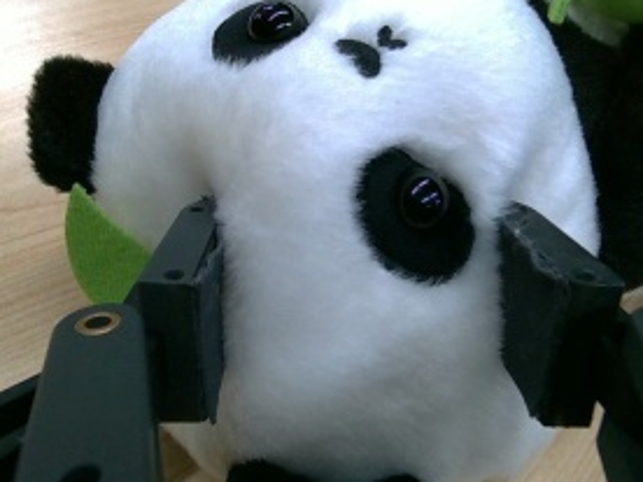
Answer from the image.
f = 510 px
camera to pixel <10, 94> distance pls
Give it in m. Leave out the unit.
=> 0.193
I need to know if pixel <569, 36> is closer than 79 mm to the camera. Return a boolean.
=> False
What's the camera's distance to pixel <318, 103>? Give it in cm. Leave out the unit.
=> 9.3
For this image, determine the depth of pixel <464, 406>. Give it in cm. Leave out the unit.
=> 8.9
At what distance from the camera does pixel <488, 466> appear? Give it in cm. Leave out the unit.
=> 9.7
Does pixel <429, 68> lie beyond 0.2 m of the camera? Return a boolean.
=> False
